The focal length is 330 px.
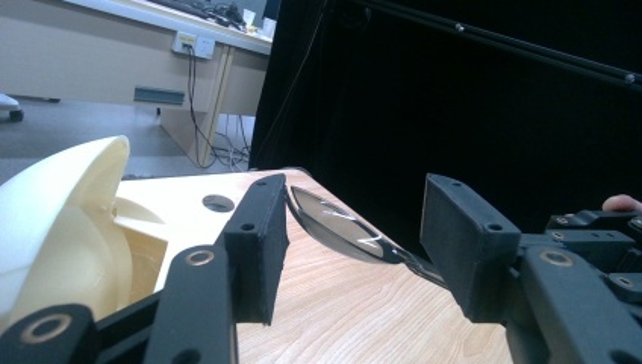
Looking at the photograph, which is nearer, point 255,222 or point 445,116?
point 255,222

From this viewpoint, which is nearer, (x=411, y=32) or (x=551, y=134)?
(x=551, y=134)

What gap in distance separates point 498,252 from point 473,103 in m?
1.175

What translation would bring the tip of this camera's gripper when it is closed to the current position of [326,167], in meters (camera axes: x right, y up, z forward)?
(0.015, 0.080, 1.522)

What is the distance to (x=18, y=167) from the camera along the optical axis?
4.170 feet

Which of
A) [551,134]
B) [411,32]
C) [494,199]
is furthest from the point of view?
[411,32]

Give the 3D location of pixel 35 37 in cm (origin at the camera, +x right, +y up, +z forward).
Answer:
(-94.7, 48.0, 108.3)

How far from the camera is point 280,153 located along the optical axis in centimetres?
161.1

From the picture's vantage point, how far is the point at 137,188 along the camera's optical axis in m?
0.472

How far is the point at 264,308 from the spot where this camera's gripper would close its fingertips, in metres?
0.047

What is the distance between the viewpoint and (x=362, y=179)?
4.822 ft

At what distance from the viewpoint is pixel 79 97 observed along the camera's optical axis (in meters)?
1.249

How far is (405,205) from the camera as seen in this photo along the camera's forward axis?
4.308 ft

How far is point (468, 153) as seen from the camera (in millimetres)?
1132

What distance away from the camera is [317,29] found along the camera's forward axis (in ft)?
4.489

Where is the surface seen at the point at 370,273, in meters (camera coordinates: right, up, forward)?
(0.072, -0.135, 0.485)

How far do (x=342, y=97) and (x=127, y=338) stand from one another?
154.3cm

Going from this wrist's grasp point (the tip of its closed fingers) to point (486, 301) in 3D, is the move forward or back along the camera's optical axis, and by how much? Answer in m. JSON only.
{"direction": "back", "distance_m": 0.040}

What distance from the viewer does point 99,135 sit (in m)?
1.684

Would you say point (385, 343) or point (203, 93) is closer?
point (385, 343)

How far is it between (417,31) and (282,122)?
2.236 ft

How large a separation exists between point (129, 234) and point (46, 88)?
1381 mm

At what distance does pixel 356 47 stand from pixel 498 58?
24.57 inches

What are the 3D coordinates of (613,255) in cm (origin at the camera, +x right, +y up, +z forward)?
(14.4, -3.6, 16.0)

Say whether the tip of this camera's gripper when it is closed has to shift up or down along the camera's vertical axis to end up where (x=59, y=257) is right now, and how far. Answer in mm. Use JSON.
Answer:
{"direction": "down", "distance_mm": 25}

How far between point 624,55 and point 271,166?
1.312 m

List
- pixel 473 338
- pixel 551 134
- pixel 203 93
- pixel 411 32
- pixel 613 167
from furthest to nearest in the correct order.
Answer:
1. pixel 203 93
2. pixel 411 32
3. pixel 551 134
4. pixel 613 167
5. pixel 473 338
